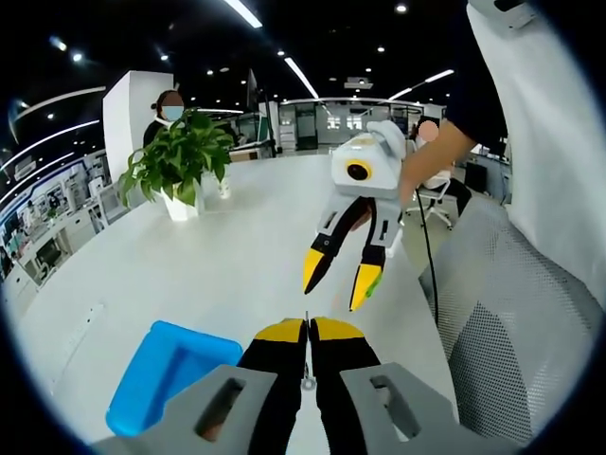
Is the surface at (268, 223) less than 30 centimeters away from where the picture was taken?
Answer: no
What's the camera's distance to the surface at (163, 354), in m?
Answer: 0.157 meters
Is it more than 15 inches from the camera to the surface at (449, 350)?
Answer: no
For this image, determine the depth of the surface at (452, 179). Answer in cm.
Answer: 167.1 centimeters
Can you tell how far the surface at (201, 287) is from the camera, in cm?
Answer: 29.6 centimeters
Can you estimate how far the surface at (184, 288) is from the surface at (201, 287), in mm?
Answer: 37 millimeters
